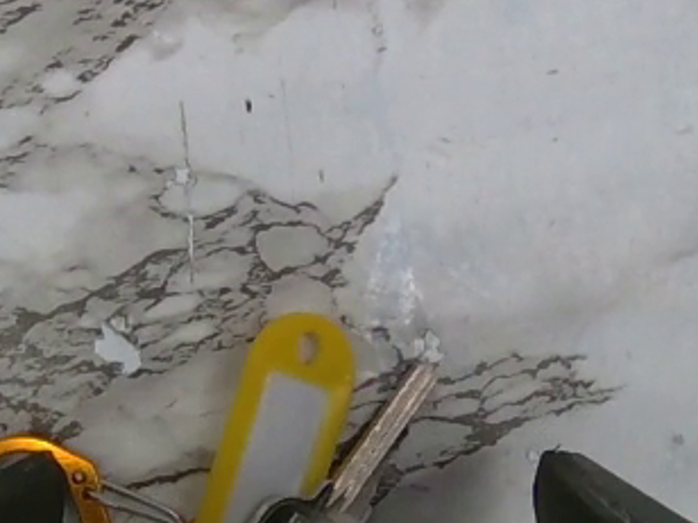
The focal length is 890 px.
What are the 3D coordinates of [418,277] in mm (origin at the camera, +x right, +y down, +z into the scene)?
(13, 3, 165)

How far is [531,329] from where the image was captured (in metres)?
0.17

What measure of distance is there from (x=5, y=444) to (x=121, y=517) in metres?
0.02

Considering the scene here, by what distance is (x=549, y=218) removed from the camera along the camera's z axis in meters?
0.17

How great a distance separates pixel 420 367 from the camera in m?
0.16

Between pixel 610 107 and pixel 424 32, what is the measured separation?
0.04 metres

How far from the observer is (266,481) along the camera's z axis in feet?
0.50

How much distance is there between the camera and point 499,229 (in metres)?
0.17

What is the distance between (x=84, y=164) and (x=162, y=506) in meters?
0.06

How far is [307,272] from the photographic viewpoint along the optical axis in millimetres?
161

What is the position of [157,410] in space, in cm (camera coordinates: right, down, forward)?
(-3.4, 2.6, 15.4)

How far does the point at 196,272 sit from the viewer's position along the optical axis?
0.16 metres

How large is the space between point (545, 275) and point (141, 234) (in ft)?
0.24

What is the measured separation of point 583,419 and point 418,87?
7.0 cm

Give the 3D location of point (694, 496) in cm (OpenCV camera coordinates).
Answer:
(6.8, 4.6, 17.0)

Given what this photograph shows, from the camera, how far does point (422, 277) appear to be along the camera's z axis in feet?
0.54

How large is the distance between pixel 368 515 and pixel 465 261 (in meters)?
0.05

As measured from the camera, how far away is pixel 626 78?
0.18m
